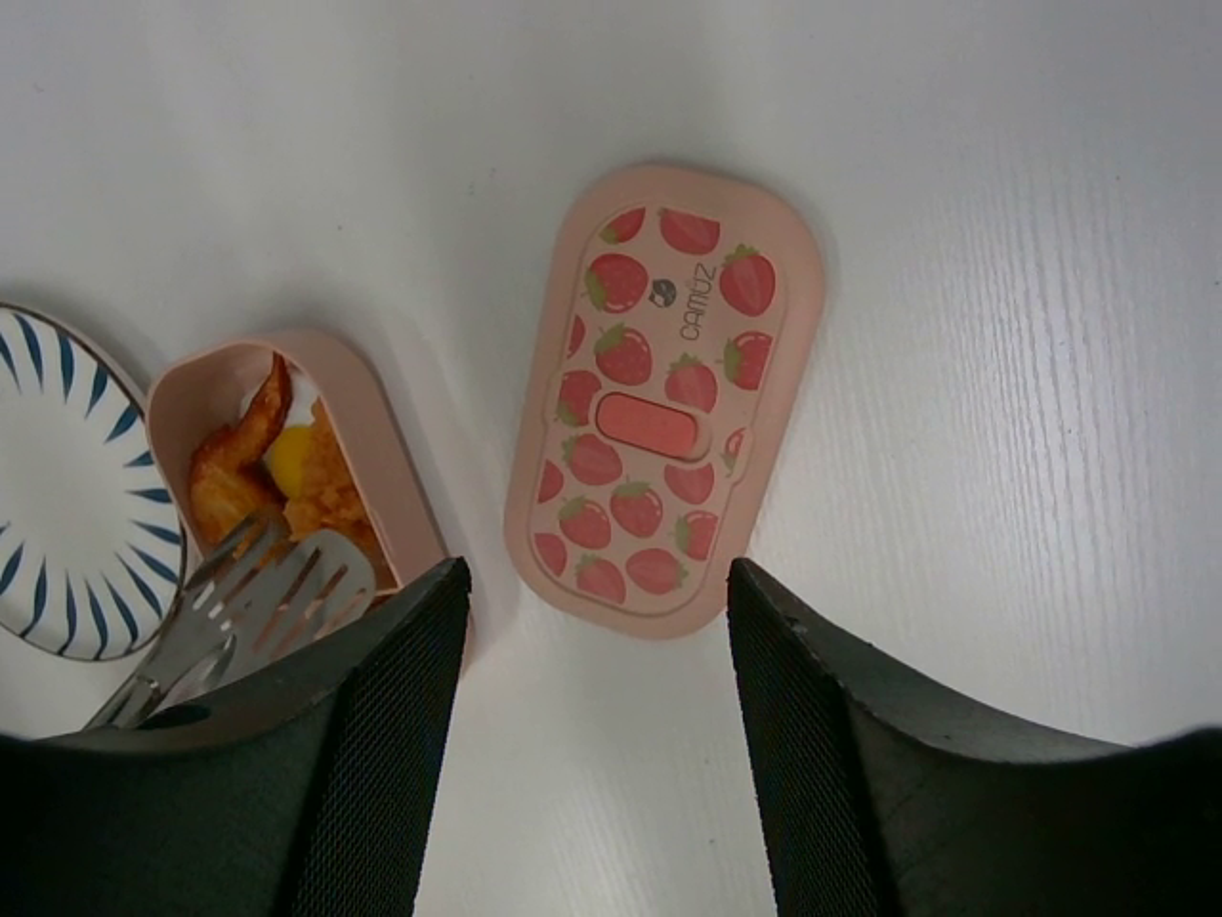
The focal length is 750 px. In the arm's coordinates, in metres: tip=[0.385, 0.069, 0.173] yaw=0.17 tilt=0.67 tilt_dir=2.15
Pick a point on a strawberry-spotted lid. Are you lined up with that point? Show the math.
Strawberry-spotted lid: at (684, 287)
Where the gripper would land if it went straight down: (712, 421)
Error right in the image ≈ -0.012 m
Error up in the image ≈ 0.050 m
Image right, in the arm's axes = (cos(yaw), sin(yaw)) = (cos(0.17), sin(0.17)) = (0.986, 0.169)
Image up, in the arm's axes = (-sin(yaw), cos(yaw)) = (-0.169, 0.986)
Move = error right * image right + error up * image up = -0.012 * (0.986, 0.169) + 0.050 * (-0.169, 0.986) = (-0.020, 0.047) m
Target = tip + move = (0.385, 0.069) + (-0.020, 0.047) = (0.365, 0.116) m
Length of the move = sqrt((-0.020)^2 + 0.047^2) = 0.051 m
Lined up (within 0.02 m)? 0.051 >= 0.02, so no
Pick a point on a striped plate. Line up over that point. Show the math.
Striped plate: at (90, 533)
Where the gripper would land if it went straight down: (712, 421)
Error right in the image ≈ -0.341 m
Error up in the image ≈ -0.090 m
Image right, in the arm's axes = (cos(yaw), sin(yaw)) = (cos(0.17), sin(0.17)) = (0.986, 0.169)
Image up, in the arm's axes = (-sin(yaw), cos(yaw)) = (-0.169, 0.986)
Move = error right * image right + error up * image up = -0.341 * (0.986, 0.169) + (-0.090) * (-0.169, 0.986) = (-0.321, -0.146) m
Target = tip + move = (0.385, 0.069) + (-0.321, -0.146) = (0.064, -0.077) m
Length of the move = sqrt((-0.321)^2 + (-0.146)^2) = 0.353 m
Lined up before the move (within 0.02 m)? 0.353 >= 0.02, so no
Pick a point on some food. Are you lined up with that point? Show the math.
Food: at (260, 463)
Where the gripper would land if it went straight down: (712, 421)
Error right in the image ≈ -0.209 m
Error up in the image ≈ -0.034 m
Image right, in the arm's axes = (cos(yaw), sin(yaw)) = (cos(0.17), sin(0.17)) = (0.986, 0.169)
Image up, in the arm's axes = (-sin(yaw), cos(yaw)) = (-0.169, 0.986)
Move = error right * image right + error up * image up = -0.209 * (0.986, 0.169) + (-0.034) * (-0.169, 0.986) = (-0.200, -0.069) m
Target = tip + move = (0.385, 0.069) + (-0.200, -0.069) = (0.185, 0.000) m
Length of the move = sqrt((-0.200)^2 + (-0.069)^2) = 0.212 m
Lined up (within 0.02 m)? 0.212 >= 0.02, so no
